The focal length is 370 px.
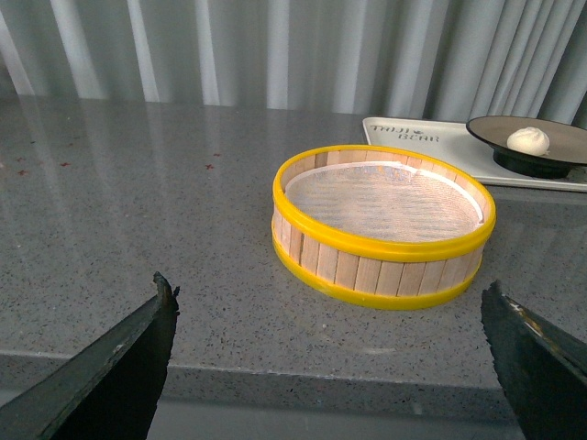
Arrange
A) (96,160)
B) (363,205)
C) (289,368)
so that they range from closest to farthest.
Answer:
(289,368)
(363,205)
(96,160)

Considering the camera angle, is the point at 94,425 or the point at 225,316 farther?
the point at 225,316

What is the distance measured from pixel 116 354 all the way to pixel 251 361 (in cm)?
21.0

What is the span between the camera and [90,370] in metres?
0.067

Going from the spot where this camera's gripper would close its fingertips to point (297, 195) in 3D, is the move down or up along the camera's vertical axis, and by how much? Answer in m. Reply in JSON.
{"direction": "up", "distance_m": 0.055}

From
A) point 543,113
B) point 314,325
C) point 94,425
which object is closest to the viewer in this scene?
point 94,425

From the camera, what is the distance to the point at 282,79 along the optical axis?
2.610 ft

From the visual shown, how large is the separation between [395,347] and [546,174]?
0.454 m

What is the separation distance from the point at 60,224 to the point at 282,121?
0.481 meters

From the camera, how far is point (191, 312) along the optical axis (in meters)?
0.305

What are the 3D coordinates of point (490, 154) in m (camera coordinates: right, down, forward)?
(0.357, -0.129, 0.657)

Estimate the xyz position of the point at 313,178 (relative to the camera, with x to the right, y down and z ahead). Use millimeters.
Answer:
(24, -57, 445)

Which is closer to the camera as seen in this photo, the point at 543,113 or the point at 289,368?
the point at 289,368

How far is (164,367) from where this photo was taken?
0.090m

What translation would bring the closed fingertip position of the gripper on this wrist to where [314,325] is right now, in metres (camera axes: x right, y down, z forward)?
(0.008, 0.061, 0.197)

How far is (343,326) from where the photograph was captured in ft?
0.981

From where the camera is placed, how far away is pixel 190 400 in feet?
0.914

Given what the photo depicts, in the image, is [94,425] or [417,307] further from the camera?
[417,307]

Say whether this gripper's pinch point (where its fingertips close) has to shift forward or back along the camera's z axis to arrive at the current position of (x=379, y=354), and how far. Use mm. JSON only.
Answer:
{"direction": "forward", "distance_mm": 175}

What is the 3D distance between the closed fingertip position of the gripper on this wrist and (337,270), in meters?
0.212

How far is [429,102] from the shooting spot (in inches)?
32.57

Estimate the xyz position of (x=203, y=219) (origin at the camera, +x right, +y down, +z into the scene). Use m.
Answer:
(-0.104, -0.007, 0.425)

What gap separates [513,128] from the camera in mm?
650

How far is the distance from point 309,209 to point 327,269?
0.099 meters

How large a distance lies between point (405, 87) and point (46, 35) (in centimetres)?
79.7

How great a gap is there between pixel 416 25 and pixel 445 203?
489 mm

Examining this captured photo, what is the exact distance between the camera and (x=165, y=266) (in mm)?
353
